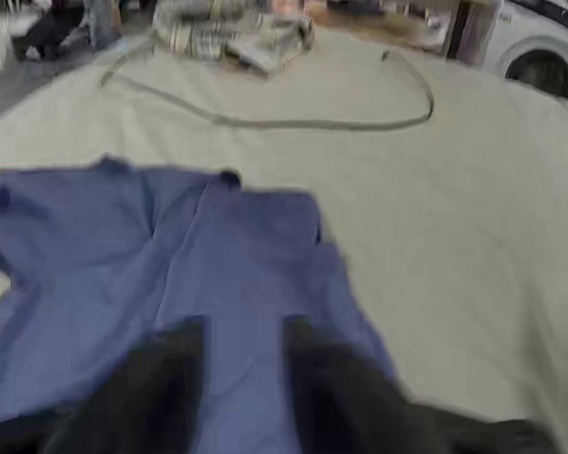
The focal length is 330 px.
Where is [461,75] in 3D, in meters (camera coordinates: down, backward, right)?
(-0.350, -0.680, 0.452)

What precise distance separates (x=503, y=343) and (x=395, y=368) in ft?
0.409

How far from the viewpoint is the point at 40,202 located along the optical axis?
28.5 cm

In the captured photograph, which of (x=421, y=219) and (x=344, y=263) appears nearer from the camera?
(x=344, y=263)

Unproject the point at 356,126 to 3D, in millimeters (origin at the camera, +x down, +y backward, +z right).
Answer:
(-144, -459, 109)

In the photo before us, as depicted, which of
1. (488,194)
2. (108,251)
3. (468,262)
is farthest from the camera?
(488,194)

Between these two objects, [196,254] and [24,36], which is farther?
[24,36]

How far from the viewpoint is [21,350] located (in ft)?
0.629

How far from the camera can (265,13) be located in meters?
0.627

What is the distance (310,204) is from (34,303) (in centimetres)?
28.2

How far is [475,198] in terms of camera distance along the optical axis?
392 millimetres

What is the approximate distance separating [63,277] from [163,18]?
2.012 ft

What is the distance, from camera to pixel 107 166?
33.4cm

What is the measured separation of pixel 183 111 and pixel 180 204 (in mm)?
183

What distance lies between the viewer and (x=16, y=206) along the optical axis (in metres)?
0.281

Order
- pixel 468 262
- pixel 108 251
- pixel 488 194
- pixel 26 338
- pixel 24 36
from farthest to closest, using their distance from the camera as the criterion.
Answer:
pixel 24 36 > pixel 488 194 > pixel 468 262 > pixel 108 251 > pixel 26 338

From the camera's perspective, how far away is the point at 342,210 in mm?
352

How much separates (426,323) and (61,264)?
0.339m

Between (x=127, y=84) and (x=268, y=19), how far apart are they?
0.345 metres

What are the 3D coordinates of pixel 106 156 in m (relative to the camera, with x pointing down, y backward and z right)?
(-0.080, -0.343, -0.210)

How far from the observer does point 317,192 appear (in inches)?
14.36

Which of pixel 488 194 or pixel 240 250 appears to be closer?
pixel 240 250

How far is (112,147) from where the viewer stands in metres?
0.367
